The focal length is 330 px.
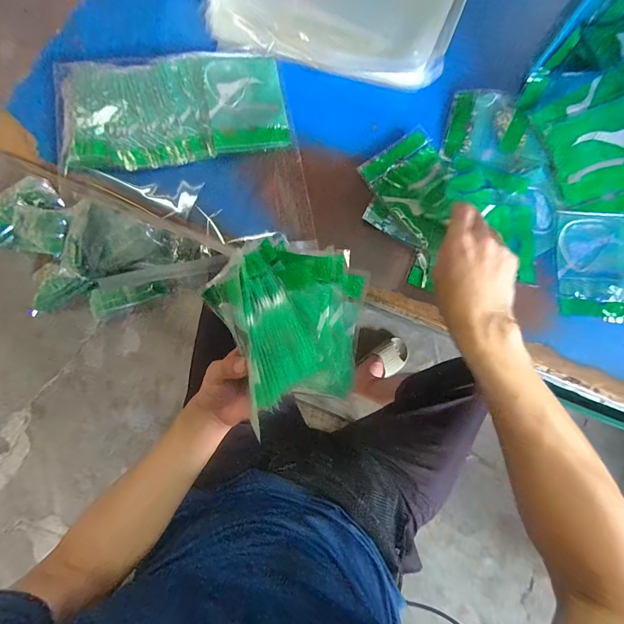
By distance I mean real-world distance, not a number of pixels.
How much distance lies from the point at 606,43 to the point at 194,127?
0.545 meters

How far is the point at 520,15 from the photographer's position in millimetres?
423

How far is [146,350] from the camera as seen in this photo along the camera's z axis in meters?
1.109

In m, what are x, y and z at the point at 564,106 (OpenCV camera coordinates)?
(0.321, -0.262, 0.415)

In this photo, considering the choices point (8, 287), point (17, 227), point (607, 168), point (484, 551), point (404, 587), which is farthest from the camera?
point (8, 287)

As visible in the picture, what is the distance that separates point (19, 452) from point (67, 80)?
3.943 feet

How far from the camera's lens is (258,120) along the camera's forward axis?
43.5cm

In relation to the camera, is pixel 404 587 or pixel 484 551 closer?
pixel 404 587

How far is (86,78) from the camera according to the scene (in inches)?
16.21

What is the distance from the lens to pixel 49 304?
43.01 inches

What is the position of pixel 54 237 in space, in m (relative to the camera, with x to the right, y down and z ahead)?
(-0.848, -0.246, 1.078)

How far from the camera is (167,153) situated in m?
0.416

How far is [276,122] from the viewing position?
0.438 meters

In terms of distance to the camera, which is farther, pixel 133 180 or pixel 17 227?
pixel 17 227

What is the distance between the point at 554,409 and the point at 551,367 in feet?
0.447

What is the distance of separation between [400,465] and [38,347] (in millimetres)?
1252

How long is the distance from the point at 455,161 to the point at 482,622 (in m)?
1.192

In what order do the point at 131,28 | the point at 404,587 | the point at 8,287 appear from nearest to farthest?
the point at 131,28
the point at 404,587
the point at 8,287

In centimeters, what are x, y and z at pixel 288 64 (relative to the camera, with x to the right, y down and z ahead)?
(-3.2, -33.7, 44.5)

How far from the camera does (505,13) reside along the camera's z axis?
0.427 metres

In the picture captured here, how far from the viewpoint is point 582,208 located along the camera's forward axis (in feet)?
1.360

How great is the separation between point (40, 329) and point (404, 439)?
4.057 ft

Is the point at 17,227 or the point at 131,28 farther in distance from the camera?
the point at 17,227
